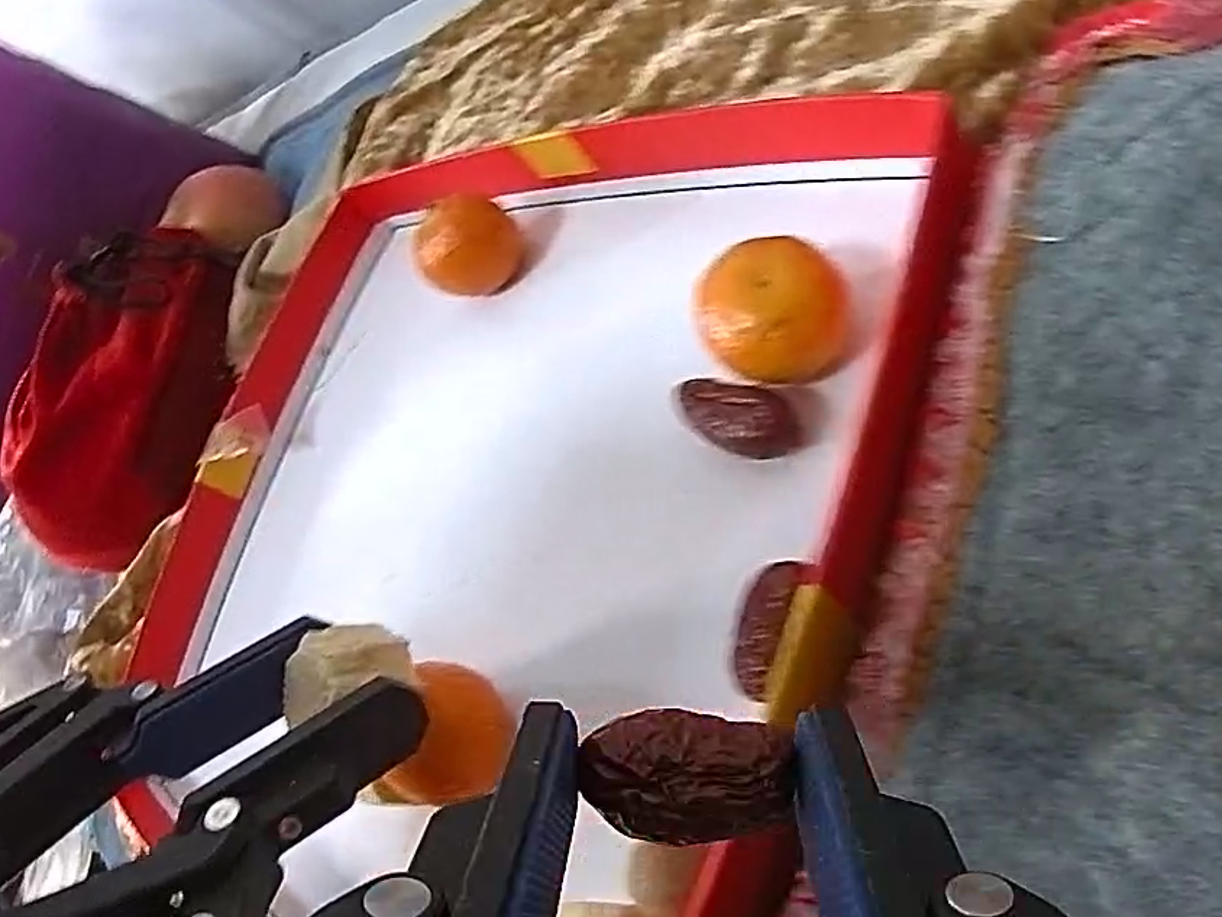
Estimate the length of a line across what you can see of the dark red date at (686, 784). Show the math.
Actual span ≈ 1.9 cm
Edge pixels: (686, 710), (686, 846)
Span in pixels = 846 - 710 = 136 px
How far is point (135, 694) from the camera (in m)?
0.17
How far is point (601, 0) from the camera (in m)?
0.31
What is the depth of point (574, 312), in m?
0.26
